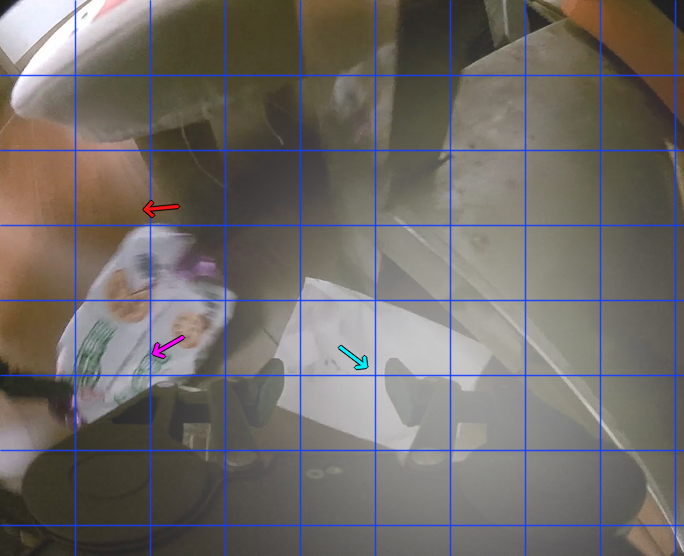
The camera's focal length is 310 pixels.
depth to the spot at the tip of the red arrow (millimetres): 248
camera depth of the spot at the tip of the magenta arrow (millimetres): 172
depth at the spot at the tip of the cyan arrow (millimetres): 179
